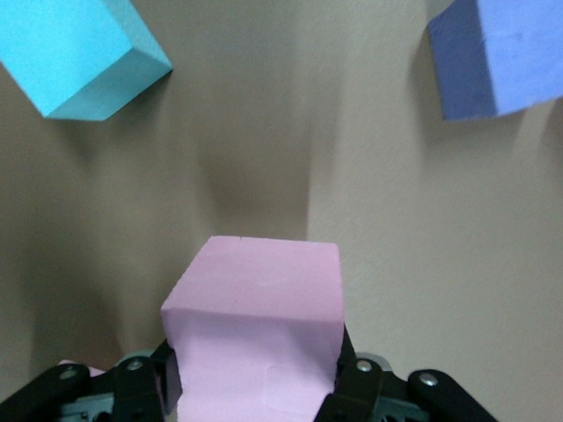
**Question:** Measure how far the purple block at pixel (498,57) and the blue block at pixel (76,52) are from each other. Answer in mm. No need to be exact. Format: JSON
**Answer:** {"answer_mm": 204}

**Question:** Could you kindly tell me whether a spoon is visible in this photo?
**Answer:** No, there isn't one.

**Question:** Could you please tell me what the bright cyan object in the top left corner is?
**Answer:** It is a plain, flat-sided block.

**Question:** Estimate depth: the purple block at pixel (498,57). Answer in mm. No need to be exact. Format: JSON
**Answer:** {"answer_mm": 161}

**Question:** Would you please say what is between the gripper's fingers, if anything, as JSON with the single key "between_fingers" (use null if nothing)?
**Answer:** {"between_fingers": "pink block"}

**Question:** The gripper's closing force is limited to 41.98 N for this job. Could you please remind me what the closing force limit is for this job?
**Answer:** The closing force limit is 41.98 N.

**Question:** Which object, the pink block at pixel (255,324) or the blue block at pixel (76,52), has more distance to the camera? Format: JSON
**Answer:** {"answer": "blue block"}

